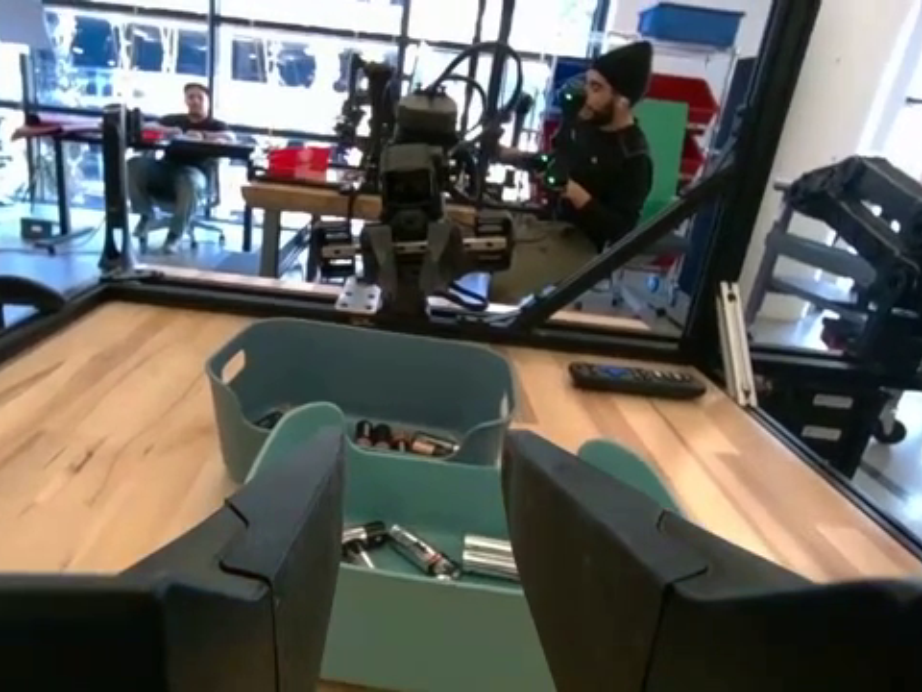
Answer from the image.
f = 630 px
Operator: Compute the up-down displacement of the teal plastic bin at (433,635) from the gripper's pointing axis in the end effector's frame.
Robot: That's 0.141 meters down, gripper frame.
Operator: How far is it, along the gripper's heading, from the fingertips to the teal plastic bin at (433,635)?
Robot: About 0.105 meters along the axis.
Operator: Check: the teal plastic bin at (433,635) lies to the left of the end effector? True or false?
Robot: False
